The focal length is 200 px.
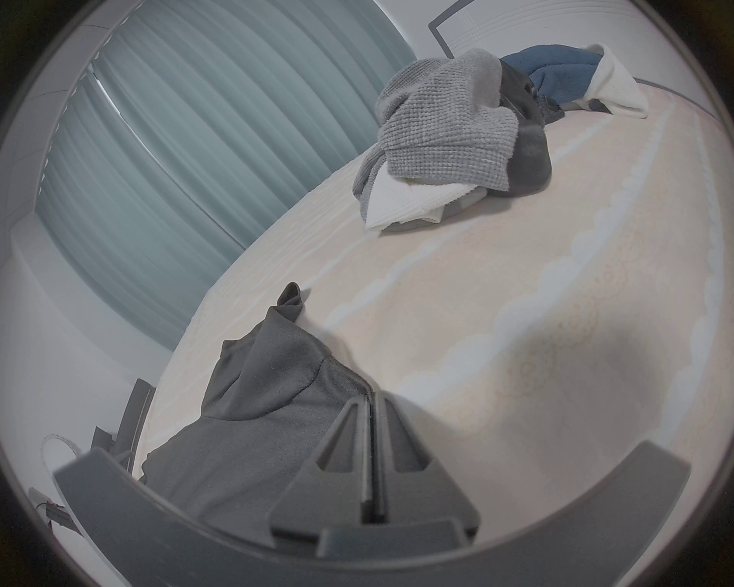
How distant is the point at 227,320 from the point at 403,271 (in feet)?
1.15

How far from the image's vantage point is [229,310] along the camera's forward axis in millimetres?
359

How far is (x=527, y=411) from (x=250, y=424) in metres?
0.15

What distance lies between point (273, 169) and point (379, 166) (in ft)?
3.85

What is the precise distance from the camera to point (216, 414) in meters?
0.13

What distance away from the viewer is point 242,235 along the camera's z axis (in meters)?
1.18

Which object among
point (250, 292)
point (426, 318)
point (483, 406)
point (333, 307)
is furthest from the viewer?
point (250, 292)

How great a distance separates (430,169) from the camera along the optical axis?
4.26 inches

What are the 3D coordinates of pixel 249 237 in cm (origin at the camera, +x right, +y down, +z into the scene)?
(-80.5, -38.4, 120.5)

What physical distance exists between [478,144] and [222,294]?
72.6 centimetres

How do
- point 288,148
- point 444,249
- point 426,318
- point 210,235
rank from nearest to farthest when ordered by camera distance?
1. point 426,318
2. point 444,249
3. point 288,148
4. point 210,235

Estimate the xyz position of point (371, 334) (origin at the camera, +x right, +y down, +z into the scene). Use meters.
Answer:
(0.003, 0.024, 0.114)

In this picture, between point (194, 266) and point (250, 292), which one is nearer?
point (250, 292)

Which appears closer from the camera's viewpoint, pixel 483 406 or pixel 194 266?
pixel 483 406

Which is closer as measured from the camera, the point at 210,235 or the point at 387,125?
the point at 387,125

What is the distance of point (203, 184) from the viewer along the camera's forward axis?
3.034ft

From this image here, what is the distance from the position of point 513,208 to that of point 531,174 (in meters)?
0.03

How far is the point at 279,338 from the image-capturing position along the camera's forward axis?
12.0cm

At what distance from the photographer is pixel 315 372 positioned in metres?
0.11

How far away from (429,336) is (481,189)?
0.11 metres

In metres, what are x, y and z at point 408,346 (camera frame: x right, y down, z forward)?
(0.021, 0.026, 0.095)

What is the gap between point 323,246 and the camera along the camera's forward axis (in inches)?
9.93

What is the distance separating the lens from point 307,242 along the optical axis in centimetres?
30.9
